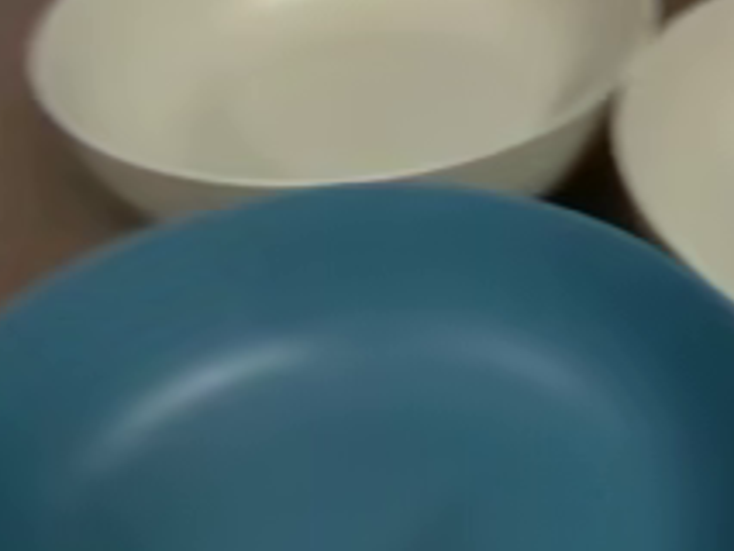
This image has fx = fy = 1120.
Looking at this photo, what's the depth of the spot at [649, 187]? Round it. Reply in plain English. That's 30 cm.
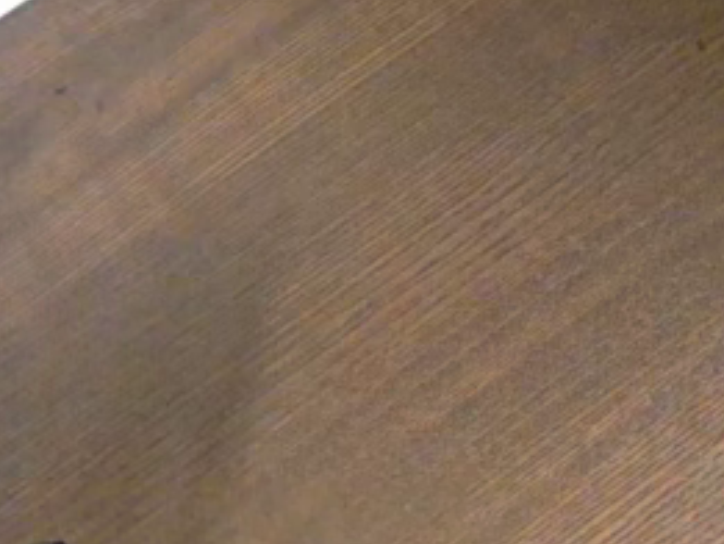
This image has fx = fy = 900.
Looking at this photo, what's the depth of the spot at [231, 217]? Round it. Reply in plain English. That's 39 cm.
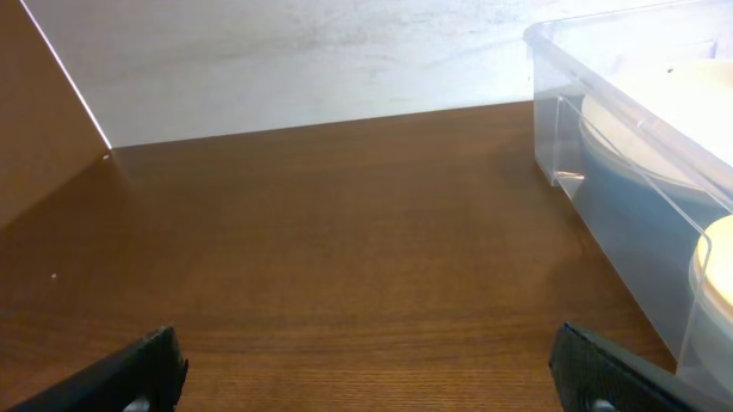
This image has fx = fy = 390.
Looking at this photo, what's the depth of the spot at [681, 174]? Round it. Reply in plain English. That's 19 cm.
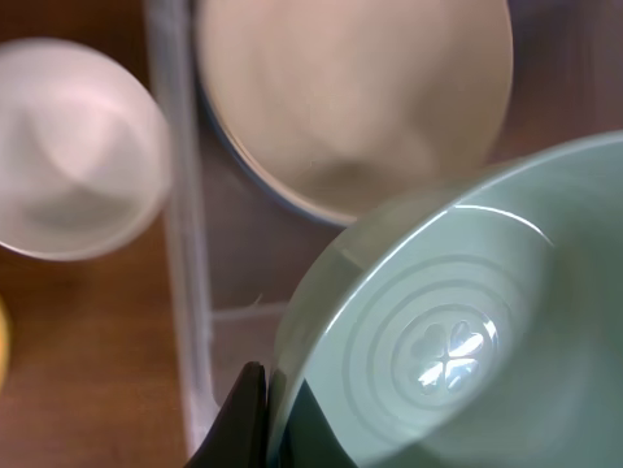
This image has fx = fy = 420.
Looking at this photo, what's the depth of the spot at [619, 368]? Round it. Reply in plain English. That's 15 cm.
